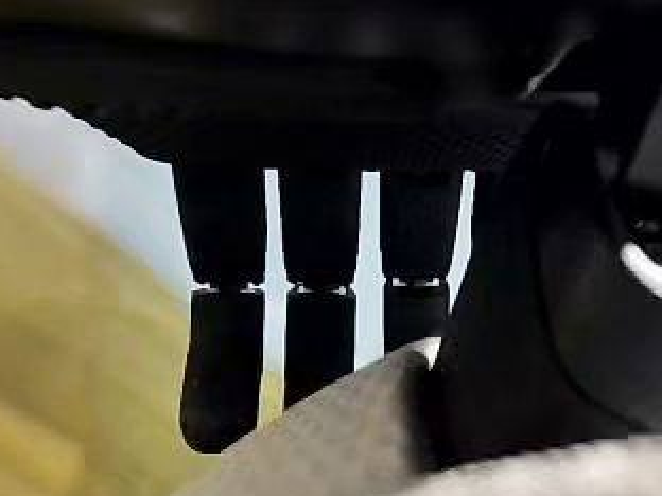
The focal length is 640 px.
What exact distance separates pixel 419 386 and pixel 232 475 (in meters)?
0.03

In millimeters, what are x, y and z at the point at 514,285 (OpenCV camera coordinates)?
(19, 4, 64)

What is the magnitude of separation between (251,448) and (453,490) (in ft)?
0.12

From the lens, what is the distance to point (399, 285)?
0.15 meters

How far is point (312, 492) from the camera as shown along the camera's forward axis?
70 mm

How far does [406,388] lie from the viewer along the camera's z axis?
0.08 meters

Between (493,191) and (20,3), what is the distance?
0.160 ft

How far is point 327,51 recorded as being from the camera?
5.8 centimetres

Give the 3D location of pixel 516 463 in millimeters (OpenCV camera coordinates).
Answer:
(19, 22, 63)

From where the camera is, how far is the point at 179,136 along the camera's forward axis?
0.09 meters

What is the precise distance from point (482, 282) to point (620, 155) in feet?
0.06

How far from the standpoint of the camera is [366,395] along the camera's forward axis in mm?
81

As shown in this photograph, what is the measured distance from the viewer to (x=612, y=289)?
0.05 m

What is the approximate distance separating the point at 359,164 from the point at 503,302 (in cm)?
3.6

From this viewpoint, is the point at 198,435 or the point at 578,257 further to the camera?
the point at 198,435

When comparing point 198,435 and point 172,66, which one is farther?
point 198,435

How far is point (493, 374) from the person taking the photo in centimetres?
6.7

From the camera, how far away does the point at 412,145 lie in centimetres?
8.5

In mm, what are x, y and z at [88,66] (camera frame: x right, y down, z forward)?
(-22, -17, 64)

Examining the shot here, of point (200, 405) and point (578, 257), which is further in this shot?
point (200, 405)

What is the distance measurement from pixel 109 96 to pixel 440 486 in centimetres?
5.1
